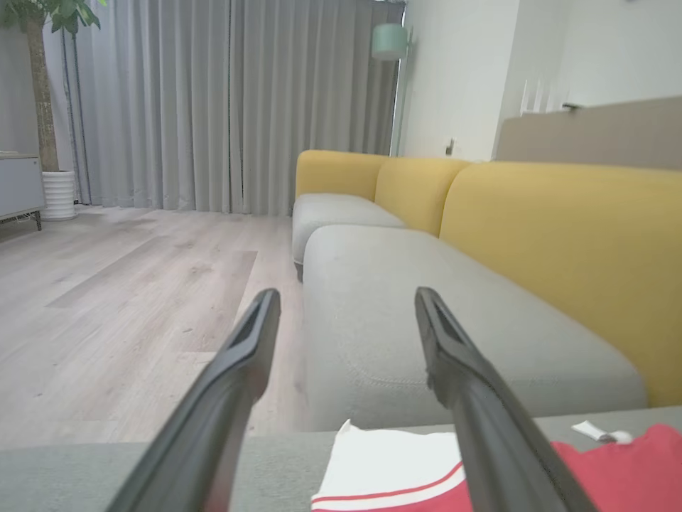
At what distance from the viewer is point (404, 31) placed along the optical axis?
2.779 metres

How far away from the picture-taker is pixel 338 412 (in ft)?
1.681

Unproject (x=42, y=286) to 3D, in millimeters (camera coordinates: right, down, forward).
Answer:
(-1273, 131, 1447)

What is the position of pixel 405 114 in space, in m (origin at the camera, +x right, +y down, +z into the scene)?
(0.567, -1.245, 3.102)

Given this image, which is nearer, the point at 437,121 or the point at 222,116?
the point at 437,121

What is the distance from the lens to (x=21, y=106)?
2453mm

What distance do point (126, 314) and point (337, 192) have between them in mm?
1774

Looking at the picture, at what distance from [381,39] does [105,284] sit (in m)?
2.616

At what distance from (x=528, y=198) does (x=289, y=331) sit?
2.948ft

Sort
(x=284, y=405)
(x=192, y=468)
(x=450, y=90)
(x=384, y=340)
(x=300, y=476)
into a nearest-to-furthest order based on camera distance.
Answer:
(x=192, y=468) < (x=300, y=476) < (x=384, y=340) < (x=284, y=405) < (x=450, y=90)

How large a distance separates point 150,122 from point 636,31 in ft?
11.219

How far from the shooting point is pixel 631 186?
0.720 metres

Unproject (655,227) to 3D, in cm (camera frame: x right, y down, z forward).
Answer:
(59.7, -5.4, 63.5)

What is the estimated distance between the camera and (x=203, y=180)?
11.006ft

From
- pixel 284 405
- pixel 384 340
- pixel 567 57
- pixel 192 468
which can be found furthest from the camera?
pixel 567 57

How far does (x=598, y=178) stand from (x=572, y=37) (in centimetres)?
120.9

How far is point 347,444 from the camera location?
1.104 ft

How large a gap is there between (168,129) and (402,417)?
3473mm

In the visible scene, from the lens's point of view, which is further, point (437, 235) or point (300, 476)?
point (437, 235)

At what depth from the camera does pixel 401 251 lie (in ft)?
3.560

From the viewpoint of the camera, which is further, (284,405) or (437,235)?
(437,235)

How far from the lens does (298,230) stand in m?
1.747

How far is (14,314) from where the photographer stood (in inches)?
47.73
